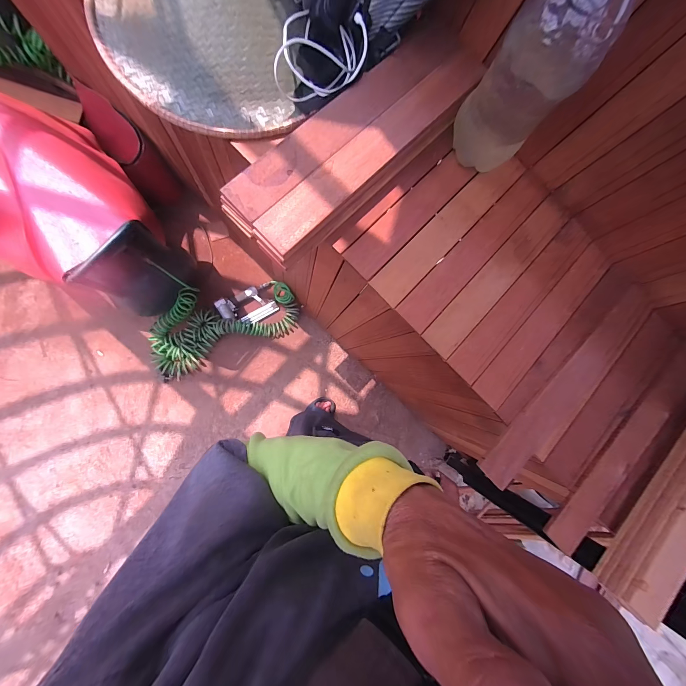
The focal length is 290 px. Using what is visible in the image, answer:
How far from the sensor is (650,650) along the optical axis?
1.40 m

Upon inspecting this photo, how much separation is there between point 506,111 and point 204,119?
1.596ft

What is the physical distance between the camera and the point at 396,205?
53.5 centimetres

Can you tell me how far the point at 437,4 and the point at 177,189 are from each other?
1064mm

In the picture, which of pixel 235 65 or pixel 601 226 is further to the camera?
pixel 601 226

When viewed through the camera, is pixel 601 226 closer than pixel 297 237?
No

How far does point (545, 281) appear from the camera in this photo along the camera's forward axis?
57.0cm

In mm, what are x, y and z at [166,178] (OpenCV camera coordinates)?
(-681, -635, 1112)

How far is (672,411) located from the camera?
0.57m

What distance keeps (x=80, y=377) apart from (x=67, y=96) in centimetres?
114.1

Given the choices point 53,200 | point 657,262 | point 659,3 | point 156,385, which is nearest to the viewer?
point 659,3

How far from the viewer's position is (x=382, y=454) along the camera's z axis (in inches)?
7.69

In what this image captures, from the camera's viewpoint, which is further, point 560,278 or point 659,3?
point 560,278

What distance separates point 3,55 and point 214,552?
1806mm

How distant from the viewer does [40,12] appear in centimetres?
78.5

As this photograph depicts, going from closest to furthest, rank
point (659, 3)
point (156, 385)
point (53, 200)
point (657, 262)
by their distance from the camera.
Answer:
1. point (659, 3)
2. point (657, 262)
3. point (53, 200)
4. point (156, 385)

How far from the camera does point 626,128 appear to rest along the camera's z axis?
18.19 inches

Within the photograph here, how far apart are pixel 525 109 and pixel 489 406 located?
1.582 feet

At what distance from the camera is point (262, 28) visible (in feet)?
1.44

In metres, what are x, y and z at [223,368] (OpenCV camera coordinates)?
(-0.517, 0.109, 1.245)

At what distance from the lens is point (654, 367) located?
0.58m

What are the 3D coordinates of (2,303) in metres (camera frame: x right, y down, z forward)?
(-1.368, -0.158, 1.155)

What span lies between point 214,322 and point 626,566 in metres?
1.33
